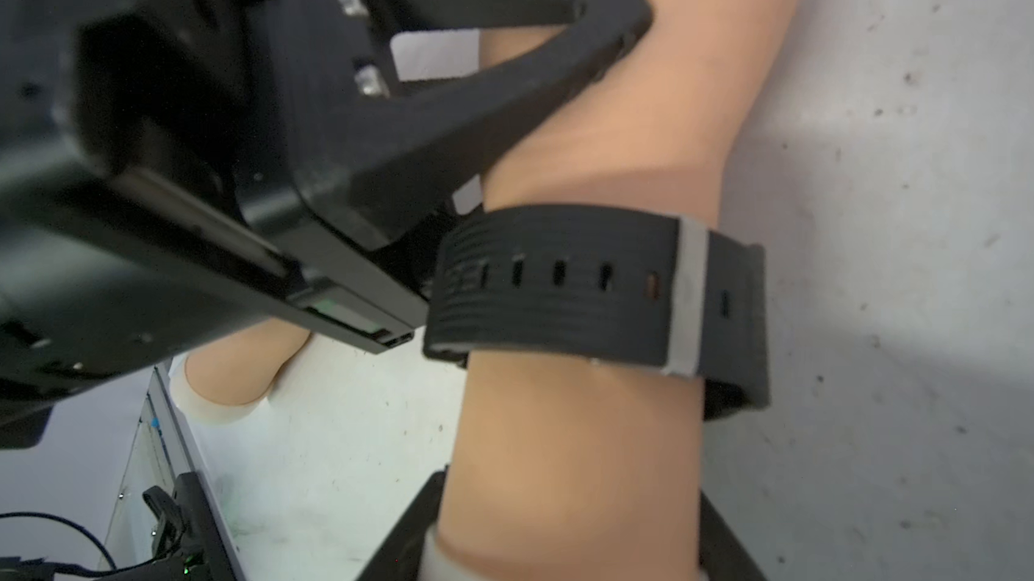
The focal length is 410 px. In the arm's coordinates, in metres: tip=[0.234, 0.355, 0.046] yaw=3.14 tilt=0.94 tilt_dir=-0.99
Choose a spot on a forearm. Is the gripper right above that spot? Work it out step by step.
Forearm: at (577, 438)
Spot straight below the gripper: (619, 470)
Gap right in the picture ≈ 0.025 m, after correcting for the viewing angle (in raw pixels, the point is left of the landing spot)
Gap up in the picture ≈ 0.014 m
Picture right, in the arm's axes = (cos(yaw), sin(yaw)) = (cos(3.14), sin(3.14)) = (-1.000, 0.002)
Picture up, in the arm's axes = (-sin(yaw), cos(yaw)) = (-0.002, -1.000)
Move = gap right * picture right + gap up * picture up = 0.025 * (-1.000, 0.002) + 0.014 * (-0.002, -1.000) = (-0.025, -0.014) m
Goal = tip + move = (0.234, 0.355) + (-0.025, -0.014) = (0.209, 0.341) m
Length of the move = sqrt((-0.025)^2 + (-0.014)^2) = 0.029 m
Lined up (within 0.02 m)? 0.029 >= 0.02, so no
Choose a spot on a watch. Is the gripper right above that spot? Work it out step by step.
Watch: at (596, 286)
Spot straight below the gripper: (619, 470)
Gap right in the picture ≈ 0.031 m, after correcting for the viewing angle (in raw pixels, the point is left of the landing spot)
Gap up in the picture ≈ 0.035 m
Picture right, in the arm's axes = (cos(yaw), sin(yaw)) = (cos(3.14), sin(3.14)) = (-1.000, 0.002)
Picture up, in the arm's axes = (-sin(yaw), cos(yaw)) = (-0.002, -1.000)
Move = gap right * picture right + gap up * picture up = 0.031 * (-1.000, 0.002) + 0.035 * (-0.002, -1.000) = (-0.031, -0.035) m
Goal = tip + move = (0.234, 0.355) + (-0.031, -0.035) = (0.203, 0.320) m
Length of the move = sqrt((-0.031)^2 + (-0.035)^2) = 0.047 m
Lined up (within 0.02 m)? 0.047 >= 0.02, so no
